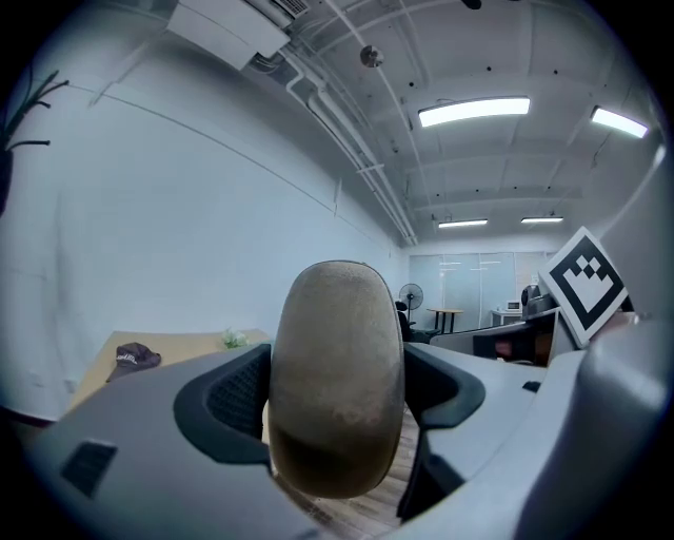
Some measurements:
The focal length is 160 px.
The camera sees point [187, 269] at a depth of 2.9 feet.
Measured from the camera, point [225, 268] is 3.6 feet away.
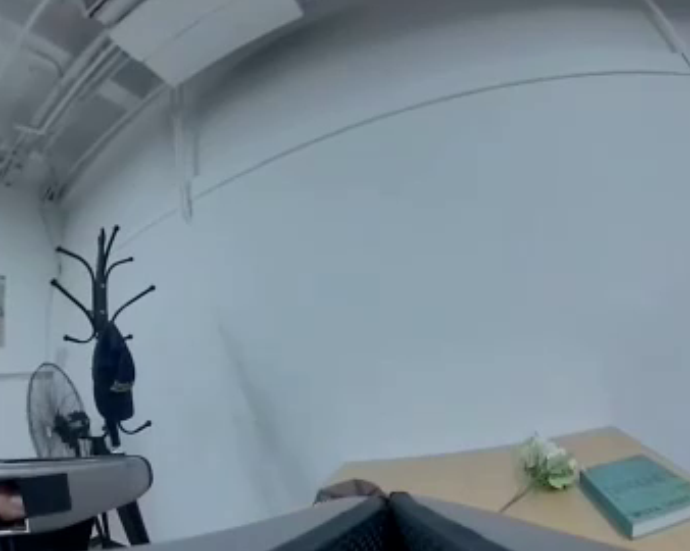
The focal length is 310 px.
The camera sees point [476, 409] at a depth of 3.4 feet.
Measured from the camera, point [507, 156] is 3.9 feet away.
